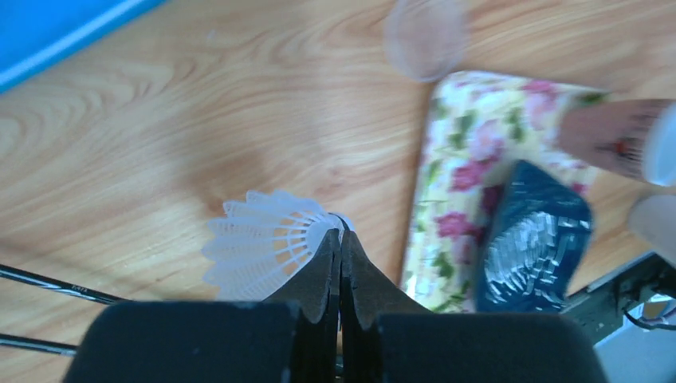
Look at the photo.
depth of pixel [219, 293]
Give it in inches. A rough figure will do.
Approx. 11 inches
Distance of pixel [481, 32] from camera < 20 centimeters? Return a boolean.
False
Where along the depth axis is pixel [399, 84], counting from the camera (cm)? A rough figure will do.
Approx. 28 centimeters
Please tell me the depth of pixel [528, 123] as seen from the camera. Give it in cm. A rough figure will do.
Approx. 33 centimeters
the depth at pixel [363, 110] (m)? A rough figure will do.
Approx. 0.27 meters
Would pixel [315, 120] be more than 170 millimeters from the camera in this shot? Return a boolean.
True
